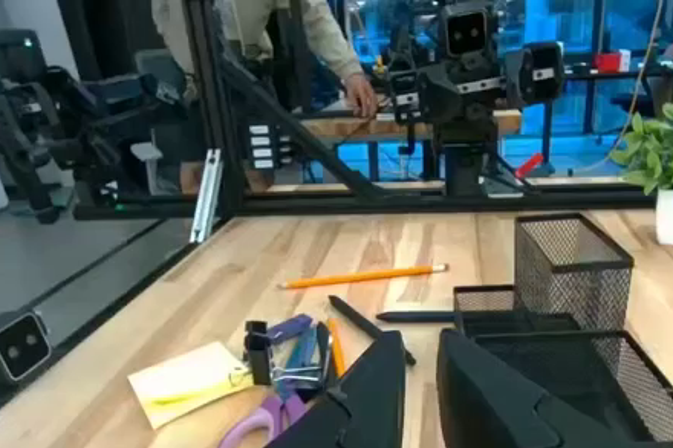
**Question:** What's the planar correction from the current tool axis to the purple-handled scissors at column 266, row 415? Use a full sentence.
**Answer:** The gripper should go 0.093 m to the left and 0.163 m down.

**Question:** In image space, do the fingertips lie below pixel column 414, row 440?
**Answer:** No.

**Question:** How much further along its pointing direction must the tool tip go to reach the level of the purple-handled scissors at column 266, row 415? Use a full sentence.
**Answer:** Measured along the approach axis, the fingertips are short of the purple-handled scissors at column 266, row 415 by 0.202 m.

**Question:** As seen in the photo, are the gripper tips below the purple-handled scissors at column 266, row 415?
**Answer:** No.

